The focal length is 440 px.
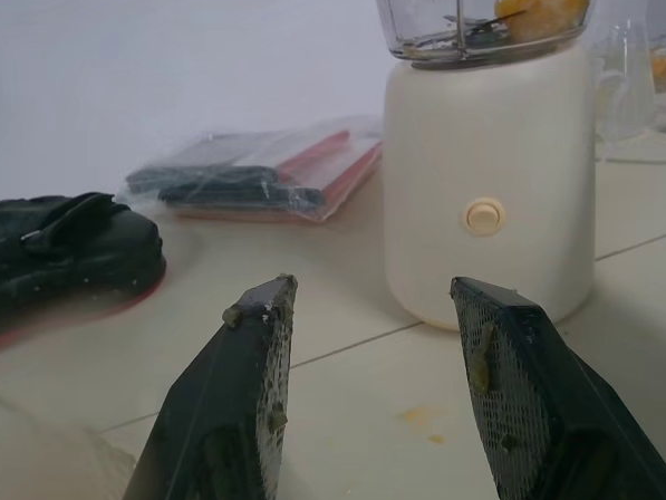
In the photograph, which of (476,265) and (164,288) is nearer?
(476,265)

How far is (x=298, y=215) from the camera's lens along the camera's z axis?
0.43 m

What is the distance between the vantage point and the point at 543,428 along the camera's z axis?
6.2 centimetres

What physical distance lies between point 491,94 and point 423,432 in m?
0.16

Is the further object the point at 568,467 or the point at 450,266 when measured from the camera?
the point at 450,266

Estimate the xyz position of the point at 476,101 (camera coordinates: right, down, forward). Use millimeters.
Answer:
(68, -71, 208)

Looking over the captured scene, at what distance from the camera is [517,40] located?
0.683ft

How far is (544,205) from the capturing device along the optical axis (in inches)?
8.71

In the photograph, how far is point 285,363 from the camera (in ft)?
0.28

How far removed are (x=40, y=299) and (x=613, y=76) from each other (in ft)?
1.64

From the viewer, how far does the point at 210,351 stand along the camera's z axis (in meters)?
0.07

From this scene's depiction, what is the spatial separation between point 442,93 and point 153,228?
0.29 meters

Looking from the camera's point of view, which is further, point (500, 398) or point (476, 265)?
point (476, 265)

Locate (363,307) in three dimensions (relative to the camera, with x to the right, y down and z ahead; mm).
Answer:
(21, 40, 305)

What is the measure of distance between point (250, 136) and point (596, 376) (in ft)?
1.74

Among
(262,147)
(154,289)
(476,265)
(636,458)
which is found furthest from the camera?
(262,147)

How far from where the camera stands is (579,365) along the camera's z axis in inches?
2.66

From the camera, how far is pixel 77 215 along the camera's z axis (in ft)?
1.17

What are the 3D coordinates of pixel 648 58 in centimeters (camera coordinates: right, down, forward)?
(33.0, -20.1, 45.7)

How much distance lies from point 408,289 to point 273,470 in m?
0.21

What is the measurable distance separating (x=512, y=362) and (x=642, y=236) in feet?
1.04

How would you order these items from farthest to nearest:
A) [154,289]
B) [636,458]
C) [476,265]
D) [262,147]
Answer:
[262,147] → [154,289] → [476,265] → [636,458]

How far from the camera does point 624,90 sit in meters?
0.46
